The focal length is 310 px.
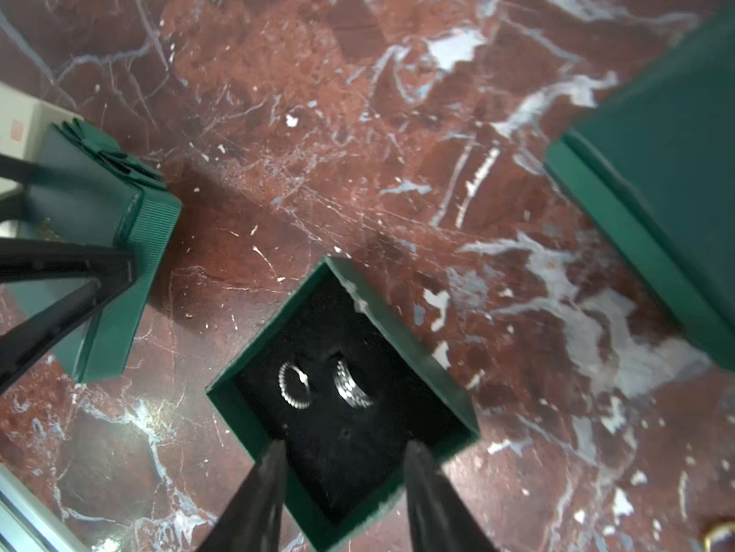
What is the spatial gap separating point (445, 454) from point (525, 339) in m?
0.06

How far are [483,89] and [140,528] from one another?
0.969 ft

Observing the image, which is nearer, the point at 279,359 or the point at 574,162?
the point at 574,162

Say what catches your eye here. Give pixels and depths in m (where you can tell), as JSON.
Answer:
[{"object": "thin ring", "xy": [294, 392]}, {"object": "wider ring", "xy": [353, 388]}, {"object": "larger green box", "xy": [699, 191], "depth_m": 0.089}]

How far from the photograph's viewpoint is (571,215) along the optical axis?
129mm

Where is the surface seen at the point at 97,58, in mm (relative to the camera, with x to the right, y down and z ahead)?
(-168, -126, 180)

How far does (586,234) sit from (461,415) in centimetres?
8.2

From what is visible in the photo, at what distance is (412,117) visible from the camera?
14.0 cm

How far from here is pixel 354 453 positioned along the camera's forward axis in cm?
13.1

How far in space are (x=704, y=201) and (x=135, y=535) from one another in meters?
0.31

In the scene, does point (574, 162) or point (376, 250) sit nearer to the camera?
point (574, 162)

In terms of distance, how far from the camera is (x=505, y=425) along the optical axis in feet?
0.45

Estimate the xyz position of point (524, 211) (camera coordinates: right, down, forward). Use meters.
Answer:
(0.063, -0.024, 0.132)

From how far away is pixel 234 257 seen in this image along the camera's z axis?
0.532ft

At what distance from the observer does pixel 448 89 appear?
0.14 metres

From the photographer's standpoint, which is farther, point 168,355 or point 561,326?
point 168,355

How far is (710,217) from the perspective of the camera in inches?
3.50

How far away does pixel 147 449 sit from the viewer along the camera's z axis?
7.07 inches
